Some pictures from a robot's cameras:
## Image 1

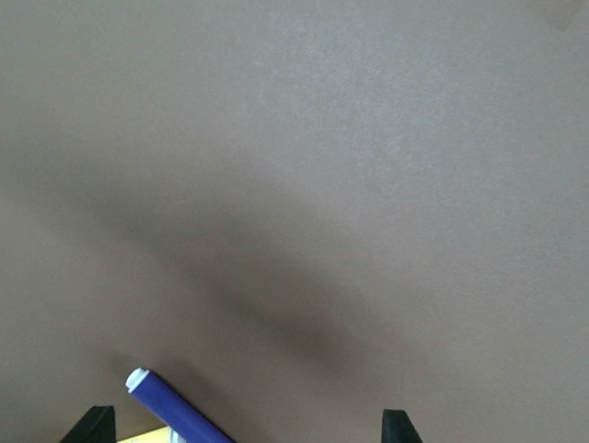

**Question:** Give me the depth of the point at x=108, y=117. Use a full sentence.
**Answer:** The depth of the point at x=108, y=117 is 22.6 cm.

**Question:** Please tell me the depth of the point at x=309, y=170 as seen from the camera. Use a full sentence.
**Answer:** The camera sees the point at x=309, y=170 at a depth of 22.8 cm.

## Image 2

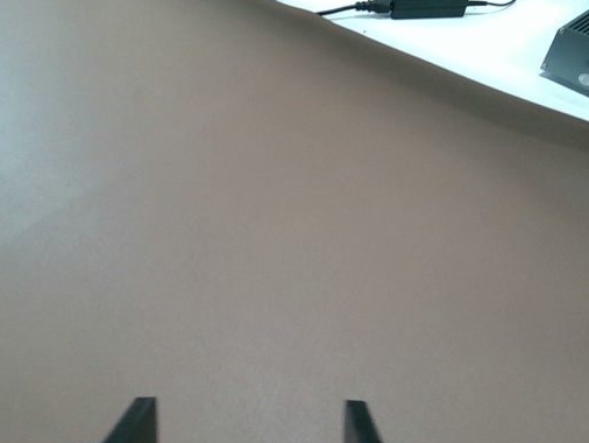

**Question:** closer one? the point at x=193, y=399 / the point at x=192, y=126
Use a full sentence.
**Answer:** Comparing the point at x=193, y=399 with the point at x=192, y=126, the nearer to the camera is the point at x=193, y=399.

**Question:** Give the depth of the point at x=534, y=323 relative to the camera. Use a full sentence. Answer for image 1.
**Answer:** Looking through the camera, the point at x=534, y=323 is about 23.5 cm away.

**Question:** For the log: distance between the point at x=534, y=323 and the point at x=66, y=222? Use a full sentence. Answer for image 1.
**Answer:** The point at x=534, y=323 and the point at x=66, y=222 sit about 25.1 cm from each other.

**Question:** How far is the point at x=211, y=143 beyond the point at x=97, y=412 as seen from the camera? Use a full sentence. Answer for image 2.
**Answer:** Taking the point at x=97, y=412 as the reference, the point at x=211, y=143 is farther away by 18.3 cm.

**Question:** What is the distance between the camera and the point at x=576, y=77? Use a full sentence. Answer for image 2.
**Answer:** The point at x=576, y=77 has a depth from the camera of 53.8 cm.

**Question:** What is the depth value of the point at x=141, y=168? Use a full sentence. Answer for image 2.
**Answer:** The distance between the lens and the point at x=141, y=168 is 45.6 cm.

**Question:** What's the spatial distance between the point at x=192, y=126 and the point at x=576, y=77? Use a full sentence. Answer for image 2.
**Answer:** The straight-line distance between the point at x=192, y=126 and the point at x=576, y=77 is 44.3 cm.

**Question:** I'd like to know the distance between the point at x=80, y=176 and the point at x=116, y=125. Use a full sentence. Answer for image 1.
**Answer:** The point at x=80, y=176 and the point at x=116, y=125 sit about 3.3 cm from each other.

